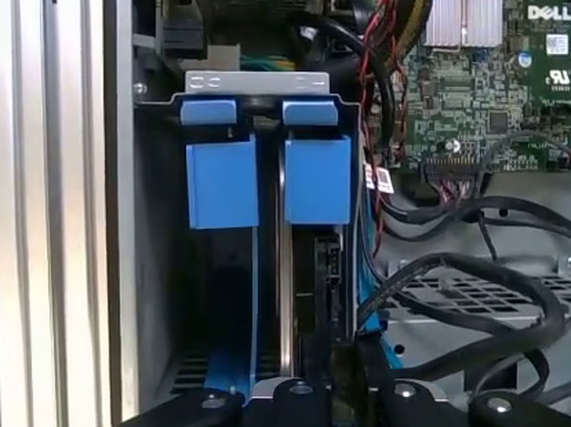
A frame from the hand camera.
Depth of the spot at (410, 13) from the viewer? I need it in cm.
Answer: 23.7 cm from the camera.
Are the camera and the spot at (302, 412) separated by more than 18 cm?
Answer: no
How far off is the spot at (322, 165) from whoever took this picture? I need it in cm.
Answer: Roughly 16.8 cm from the viewpoint.
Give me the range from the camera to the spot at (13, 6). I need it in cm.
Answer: I'd say 30.4 cm.
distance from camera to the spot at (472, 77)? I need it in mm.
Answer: Its depth is about 305 mm.
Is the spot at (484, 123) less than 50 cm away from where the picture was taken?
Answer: yes
